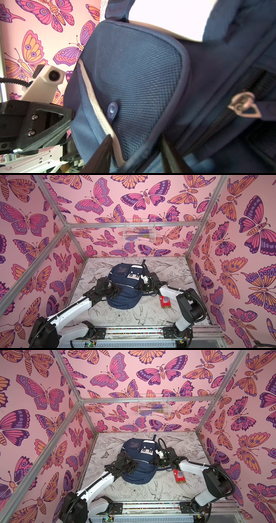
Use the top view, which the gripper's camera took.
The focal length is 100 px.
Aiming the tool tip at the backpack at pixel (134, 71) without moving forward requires 0 inches left and 2 inches up.
